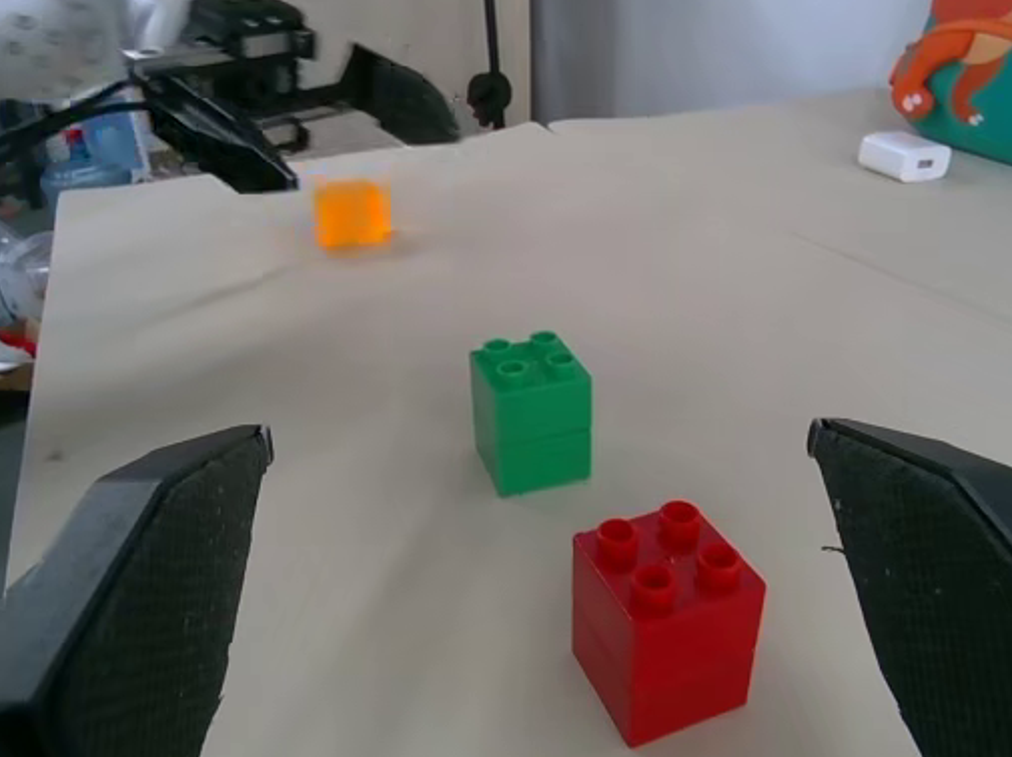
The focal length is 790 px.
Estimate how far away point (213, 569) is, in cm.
8.3
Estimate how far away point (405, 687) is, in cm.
19.0
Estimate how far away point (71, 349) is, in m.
0.35
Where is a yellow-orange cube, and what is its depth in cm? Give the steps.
Position in the image: (351, 213)
Edges: (312, 217), (389, 213)
Size in pixels = sqrt((389 - 312)**2 + (217 - 213)**2) = 77 px
Real size ~ 4.3 cm
Distance = focal length * real size / size in pixels = 790 * 4.3 / 77 = 44.1 cm
